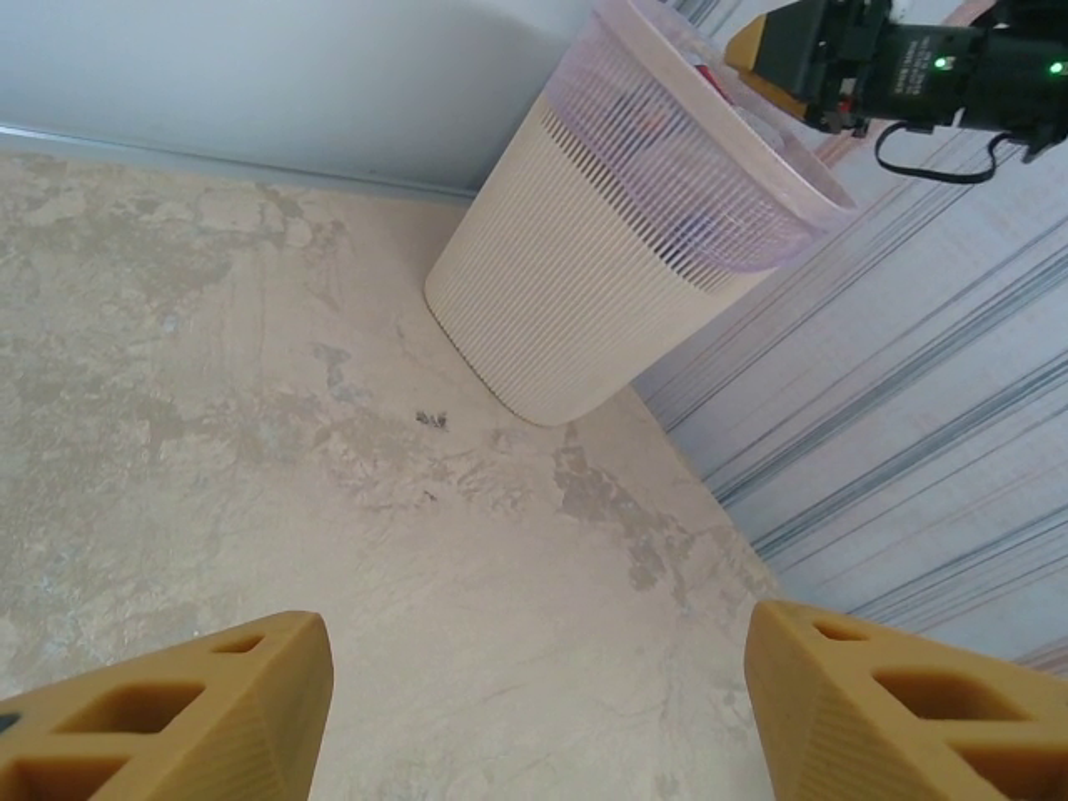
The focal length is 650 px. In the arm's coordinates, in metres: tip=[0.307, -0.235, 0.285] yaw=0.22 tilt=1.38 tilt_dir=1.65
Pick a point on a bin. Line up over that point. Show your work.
Bin: at (651, 191)
Where the gripper would land: below the image
Offset right in the image ≈ 0.111 m
Offset up in the image ≈ 0.368 m
Image right, in the arm's axes = (cos(yaw), sin(yaw)) = (cos(0.22), sin(0.22)) = (0.976, 0.218)
Image up, in the arm's axes = (-sin(yaw), cos(yaw)) = (-0.218, 0.976)
Move = offset right × image right + offset up × image up = 0.111 × (0.976, 0.218) + 0.368 × (-0.218, 0.976) = (0.028, 0.383) m
Target = tip + move = (0.307, -0.235) + (0.028, 0.383) = (0.335, 0.148) m
Distance to move = √(0.028² + 0.383²) = 0.384 m
Already lined up (within 0.02 m)? 0.384 ≥ 0.02, so no
